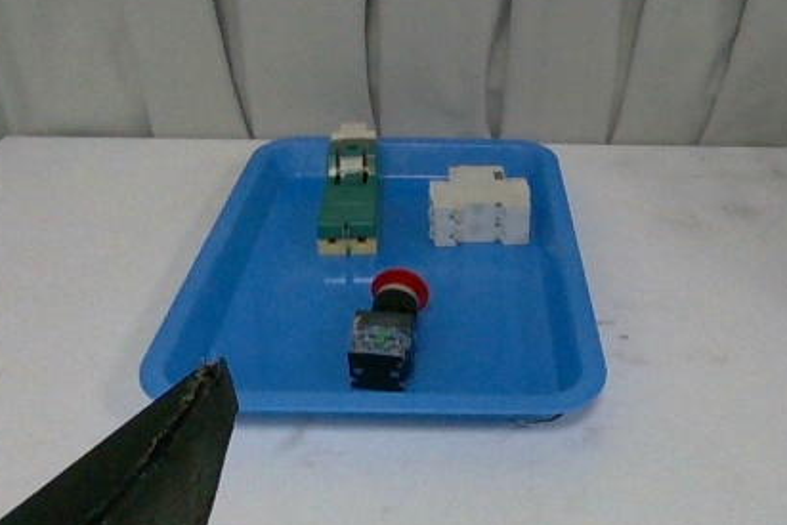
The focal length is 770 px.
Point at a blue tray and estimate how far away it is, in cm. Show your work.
Location: (518, 354)
Edge pixels: (189, 275), (585, 283)
Apparent size = sqrt((585 - 189)**2 + (283 - 275)**2) = 396 px
Actual size ~ 26.3 cm
Depth = focal length * actual size / apparent size = 770 * 26.3 / 396 = 51.1 cm
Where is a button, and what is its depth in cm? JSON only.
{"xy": [386, 333], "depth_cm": 46.2}
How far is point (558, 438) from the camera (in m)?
0.44
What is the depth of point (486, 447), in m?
0.43
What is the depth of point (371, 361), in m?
0.45
